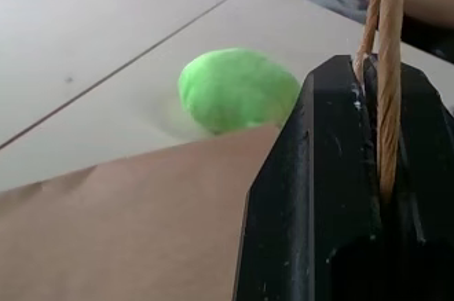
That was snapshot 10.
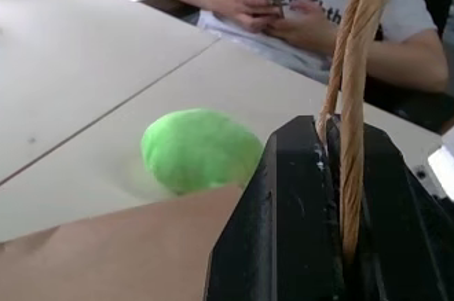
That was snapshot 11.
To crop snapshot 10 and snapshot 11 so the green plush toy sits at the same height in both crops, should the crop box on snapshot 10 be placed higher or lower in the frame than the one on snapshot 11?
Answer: higher
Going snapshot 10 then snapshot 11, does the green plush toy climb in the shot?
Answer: no
